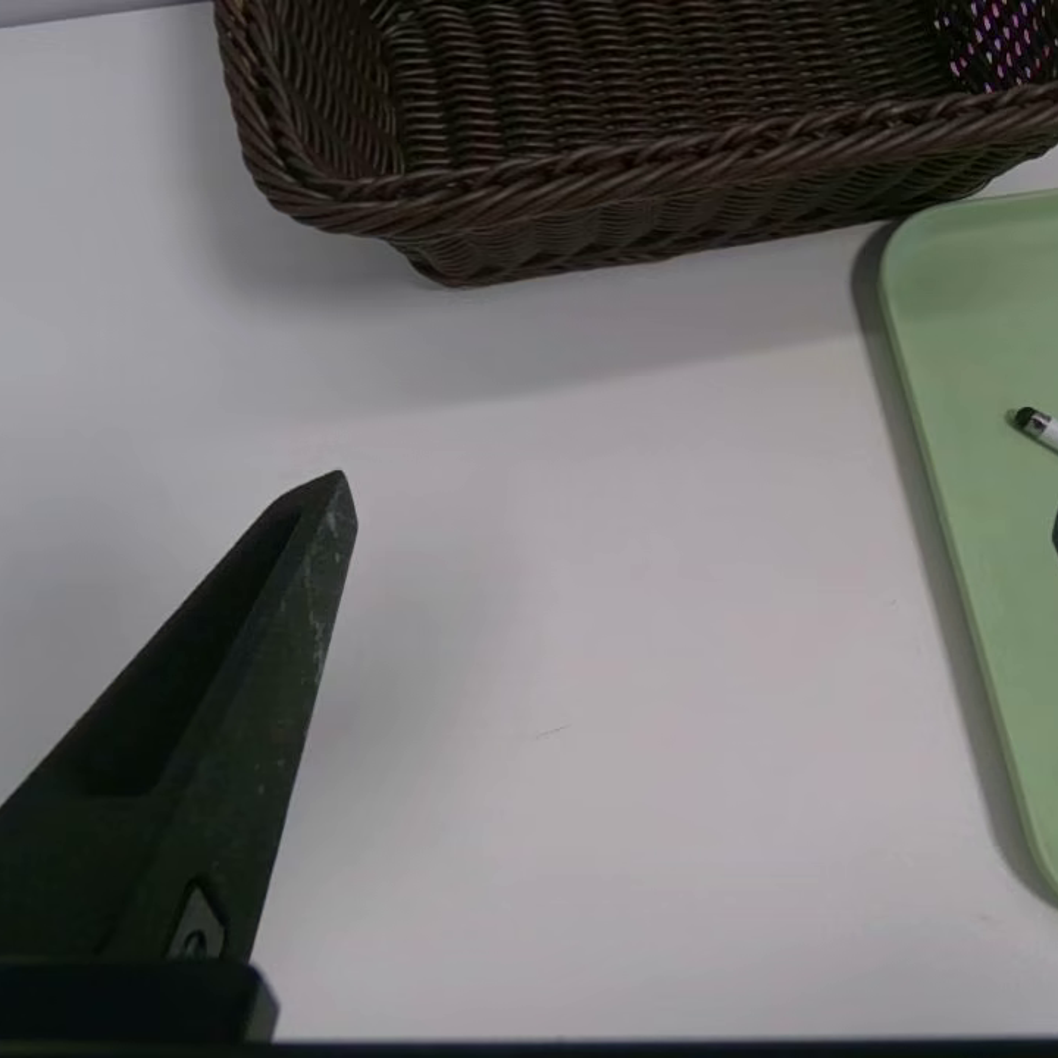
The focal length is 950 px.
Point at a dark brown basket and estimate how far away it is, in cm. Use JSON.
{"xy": [653, 115], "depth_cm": 38.5}
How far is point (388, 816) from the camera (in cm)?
31.1
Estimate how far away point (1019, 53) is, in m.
0.353
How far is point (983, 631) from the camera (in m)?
0.320
